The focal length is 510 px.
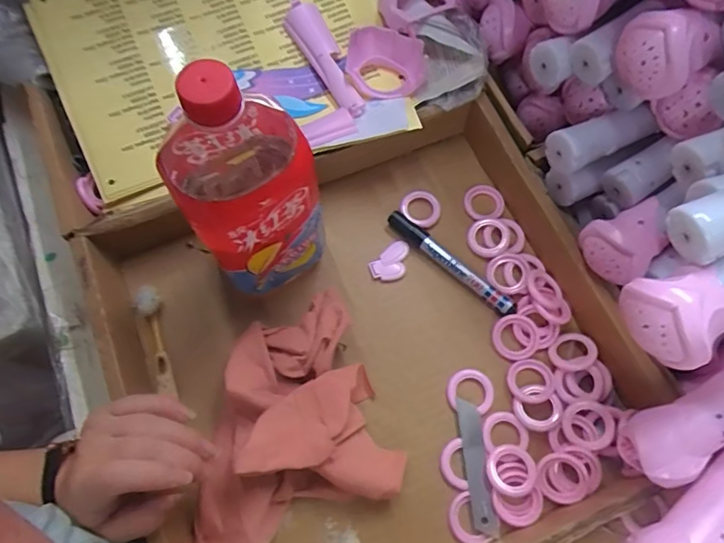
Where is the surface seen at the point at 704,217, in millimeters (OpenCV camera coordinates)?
(181, -28, 267)

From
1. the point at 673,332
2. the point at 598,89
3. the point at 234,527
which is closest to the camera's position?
the point at 673,332

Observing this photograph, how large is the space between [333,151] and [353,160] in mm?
32

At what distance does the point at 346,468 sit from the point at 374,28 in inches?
14.90

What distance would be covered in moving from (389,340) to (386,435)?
0.251 feet

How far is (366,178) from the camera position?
1.582 ft

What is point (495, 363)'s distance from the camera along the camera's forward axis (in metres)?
0.419

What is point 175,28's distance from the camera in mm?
460

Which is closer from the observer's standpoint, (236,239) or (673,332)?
(673,332)

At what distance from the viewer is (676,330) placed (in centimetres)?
26.2

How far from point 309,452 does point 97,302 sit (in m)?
0.195

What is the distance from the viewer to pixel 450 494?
385mm

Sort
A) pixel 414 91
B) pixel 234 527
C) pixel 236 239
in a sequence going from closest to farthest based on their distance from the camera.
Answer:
pixel 236 239
pixel 234 527
pixel 414 91

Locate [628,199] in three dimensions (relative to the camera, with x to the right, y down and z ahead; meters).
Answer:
(0.203, -0.055, 0.386)

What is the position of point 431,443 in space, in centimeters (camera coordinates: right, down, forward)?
(5.5, 13.5, 39.8)

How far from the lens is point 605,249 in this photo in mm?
368

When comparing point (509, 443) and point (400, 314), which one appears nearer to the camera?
point (509, 443)

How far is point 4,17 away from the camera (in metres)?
0.449

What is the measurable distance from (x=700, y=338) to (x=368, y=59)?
0.353 metres

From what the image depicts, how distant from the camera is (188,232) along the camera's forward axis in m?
0.442

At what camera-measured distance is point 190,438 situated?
33.1 centimetres

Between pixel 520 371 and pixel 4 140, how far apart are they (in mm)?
527
